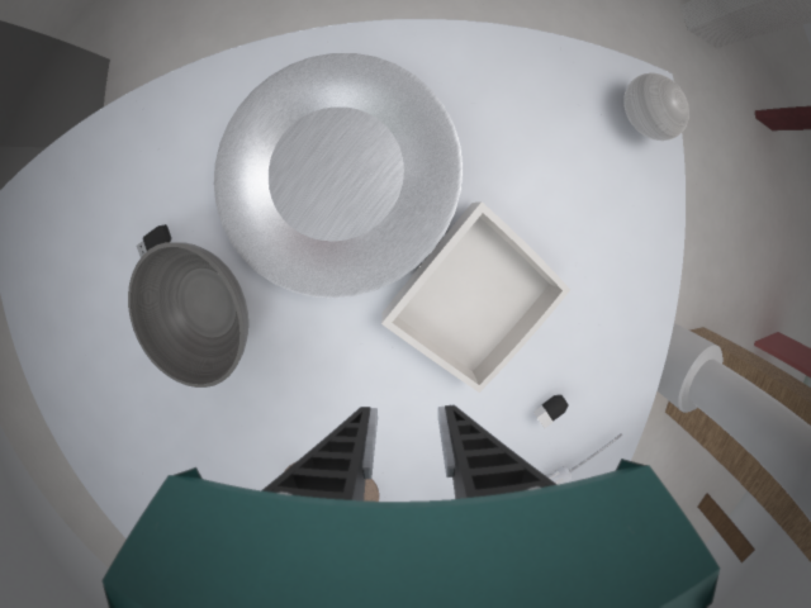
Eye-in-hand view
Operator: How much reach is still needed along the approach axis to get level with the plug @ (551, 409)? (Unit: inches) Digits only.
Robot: 5.0
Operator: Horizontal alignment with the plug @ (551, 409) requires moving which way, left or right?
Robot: right
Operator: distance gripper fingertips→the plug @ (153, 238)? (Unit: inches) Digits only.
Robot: 9.4
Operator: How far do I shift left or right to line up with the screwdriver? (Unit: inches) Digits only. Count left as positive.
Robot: -6.6
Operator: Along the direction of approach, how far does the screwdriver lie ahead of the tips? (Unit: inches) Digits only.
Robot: 4.9
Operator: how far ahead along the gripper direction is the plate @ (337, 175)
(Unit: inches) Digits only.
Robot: 5.4
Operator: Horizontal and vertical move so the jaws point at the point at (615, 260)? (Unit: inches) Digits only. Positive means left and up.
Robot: (-6.9, 0.9)
